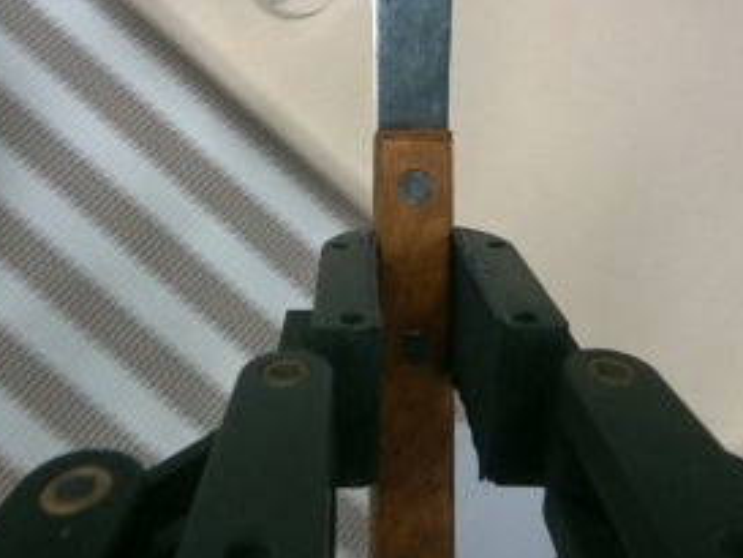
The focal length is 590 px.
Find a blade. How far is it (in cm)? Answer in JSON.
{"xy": [423, 53], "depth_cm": 9.0}
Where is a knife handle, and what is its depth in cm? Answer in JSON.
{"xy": [409, 151], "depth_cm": 8.8}
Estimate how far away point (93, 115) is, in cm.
16.3
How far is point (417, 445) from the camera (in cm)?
9.1
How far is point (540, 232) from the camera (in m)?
0.184
